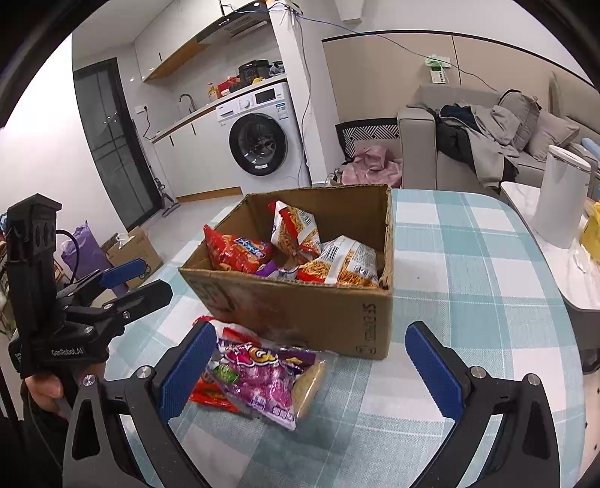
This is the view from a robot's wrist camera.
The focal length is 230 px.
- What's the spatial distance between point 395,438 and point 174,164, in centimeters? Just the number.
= 310.7
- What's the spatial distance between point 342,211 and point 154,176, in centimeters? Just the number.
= 313.1
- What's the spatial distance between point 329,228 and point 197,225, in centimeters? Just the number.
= 203.4
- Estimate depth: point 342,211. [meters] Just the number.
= 0.308
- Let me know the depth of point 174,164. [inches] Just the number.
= 91.4
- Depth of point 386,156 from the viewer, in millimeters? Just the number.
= 1876
